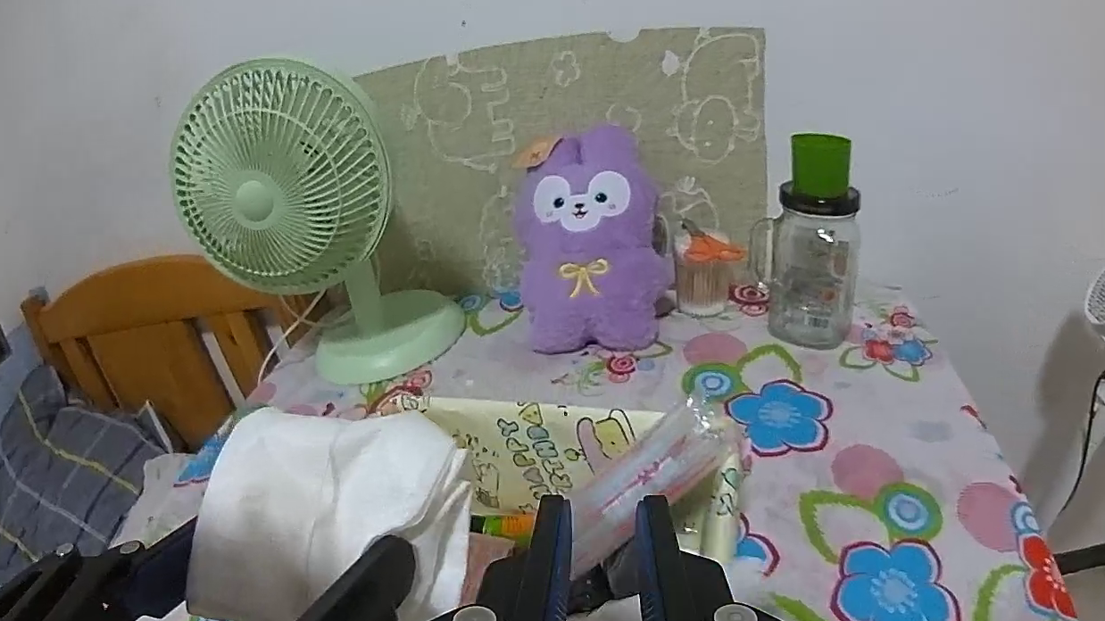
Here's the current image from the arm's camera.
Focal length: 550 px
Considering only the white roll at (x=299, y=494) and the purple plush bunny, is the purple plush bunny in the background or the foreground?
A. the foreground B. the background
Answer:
B
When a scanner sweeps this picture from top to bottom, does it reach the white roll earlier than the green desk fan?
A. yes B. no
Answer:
B
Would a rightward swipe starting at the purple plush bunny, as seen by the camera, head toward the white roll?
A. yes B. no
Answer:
B
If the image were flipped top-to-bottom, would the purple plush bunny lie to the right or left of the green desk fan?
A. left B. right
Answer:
B
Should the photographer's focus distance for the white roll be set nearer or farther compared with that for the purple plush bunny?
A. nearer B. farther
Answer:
A
